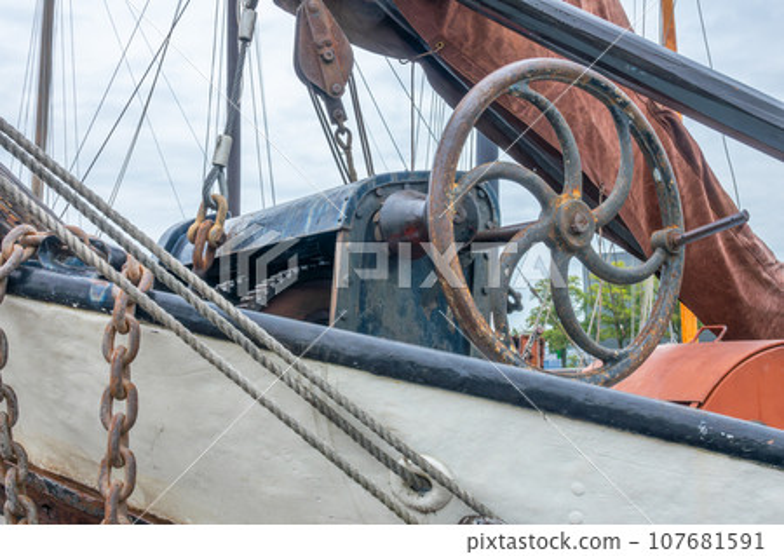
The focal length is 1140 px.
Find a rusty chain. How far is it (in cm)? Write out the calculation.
Pixel: (119, 394)
Edge pixels: (112, 523), (129, 255)
Size in pixels = √((129 − 112)² + (523 − 255)²) = 269 px
True size ≈ 43.1 cm
Depth = focal length × true size / size in pixels = 1140 × 43.1 / 269 = 182.7 cm
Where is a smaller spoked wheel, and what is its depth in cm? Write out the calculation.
Pixel: (556, 216)
Edge pixels: (514, 63), (608, 384)
Size in pixels = √((608 − 514)² + (384 − 63)²) = 334 px
True size ≈ 63.5 cm
Depth = focal length × true size / size in pixels = 1140 × 63.5 / 334 = 216.7 cm
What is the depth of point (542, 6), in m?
2.30
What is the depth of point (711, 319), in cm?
265.1
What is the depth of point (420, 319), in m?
2.35
